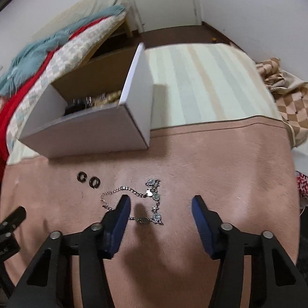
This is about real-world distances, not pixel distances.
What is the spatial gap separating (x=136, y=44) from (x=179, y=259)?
187.5 centimetres

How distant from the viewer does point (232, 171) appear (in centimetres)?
12.6

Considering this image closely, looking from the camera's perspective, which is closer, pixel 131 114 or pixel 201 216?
pixel 201 216

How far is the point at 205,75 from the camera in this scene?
7.68 inches

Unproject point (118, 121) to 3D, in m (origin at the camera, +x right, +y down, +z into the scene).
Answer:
(-0.029, -0.026, 0.116)

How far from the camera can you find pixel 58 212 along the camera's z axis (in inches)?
5.88

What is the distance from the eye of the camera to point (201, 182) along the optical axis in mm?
130

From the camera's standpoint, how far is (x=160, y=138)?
0.528 ft

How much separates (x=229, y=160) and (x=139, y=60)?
0.458 feet

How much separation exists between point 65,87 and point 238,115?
0.892 ft

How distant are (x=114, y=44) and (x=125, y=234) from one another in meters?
2.182

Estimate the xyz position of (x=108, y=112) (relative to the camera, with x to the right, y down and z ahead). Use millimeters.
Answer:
(-35, -32, 105)

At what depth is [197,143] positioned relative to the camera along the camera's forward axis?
148 millimetres

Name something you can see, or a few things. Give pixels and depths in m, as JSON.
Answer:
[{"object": "striped cloth", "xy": [209, 83], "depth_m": 0.185}]

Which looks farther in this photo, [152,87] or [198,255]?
[152,87]

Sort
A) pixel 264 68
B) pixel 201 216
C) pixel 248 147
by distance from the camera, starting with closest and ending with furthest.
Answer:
1. pixel 201 216
2. pixel 248 147
3. pixel 264 68

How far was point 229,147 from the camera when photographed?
0.450 ft

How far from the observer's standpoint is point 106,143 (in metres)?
0.150
